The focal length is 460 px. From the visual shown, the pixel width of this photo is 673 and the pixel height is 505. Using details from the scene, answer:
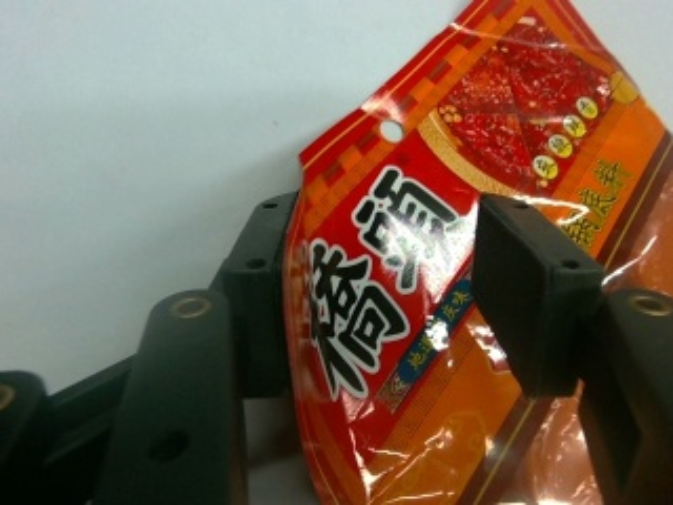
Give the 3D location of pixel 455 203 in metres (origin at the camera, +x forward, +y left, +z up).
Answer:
(0.129, -0.034, 0.014)

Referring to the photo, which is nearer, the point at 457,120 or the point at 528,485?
the point at 528,485

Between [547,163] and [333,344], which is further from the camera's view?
[547,163]

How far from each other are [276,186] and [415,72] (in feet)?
0.201

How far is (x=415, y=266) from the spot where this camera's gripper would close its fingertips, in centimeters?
1.4

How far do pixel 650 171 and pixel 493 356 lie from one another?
0.095 metres

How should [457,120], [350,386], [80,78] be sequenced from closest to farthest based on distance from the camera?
[350,386]
[80,78]
[457,120]

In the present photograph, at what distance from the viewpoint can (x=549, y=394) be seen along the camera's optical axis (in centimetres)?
8.1

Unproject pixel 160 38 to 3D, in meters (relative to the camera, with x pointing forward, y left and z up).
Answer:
(0.125, 0.047, 0.058)

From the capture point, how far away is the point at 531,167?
5.49 inches

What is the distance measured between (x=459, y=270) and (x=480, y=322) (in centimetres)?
1.4

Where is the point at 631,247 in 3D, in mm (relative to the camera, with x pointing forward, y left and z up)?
(130, -87, 2)

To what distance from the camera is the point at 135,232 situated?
0.355ft

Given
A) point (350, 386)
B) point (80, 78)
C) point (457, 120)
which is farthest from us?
point (457, 120)

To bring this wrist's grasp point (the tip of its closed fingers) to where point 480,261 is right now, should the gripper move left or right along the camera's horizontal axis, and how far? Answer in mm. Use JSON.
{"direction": "right", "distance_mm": 22}

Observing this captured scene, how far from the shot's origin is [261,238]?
86 millimetres

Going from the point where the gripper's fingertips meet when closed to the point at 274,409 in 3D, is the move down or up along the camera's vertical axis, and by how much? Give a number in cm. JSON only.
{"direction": "down", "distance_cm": 4.1}

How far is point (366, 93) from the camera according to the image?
0.457 ft

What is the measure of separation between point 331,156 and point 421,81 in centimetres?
4.3

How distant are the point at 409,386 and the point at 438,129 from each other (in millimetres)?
78

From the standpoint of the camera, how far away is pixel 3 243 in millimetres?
101

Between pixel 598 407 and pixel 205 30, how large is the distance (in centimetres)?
13.2

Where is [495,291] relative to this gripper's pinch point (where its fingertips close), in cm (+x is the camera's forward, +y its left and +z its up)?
(-1.2, -2.3, -1.3)

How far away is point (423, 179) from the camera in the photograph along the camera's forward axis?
12.9cm

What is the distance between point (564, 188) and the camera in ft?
0.455

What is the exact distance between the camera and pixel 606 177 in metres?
0.142

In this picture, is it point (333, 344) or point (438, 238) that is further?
point (438, 238)
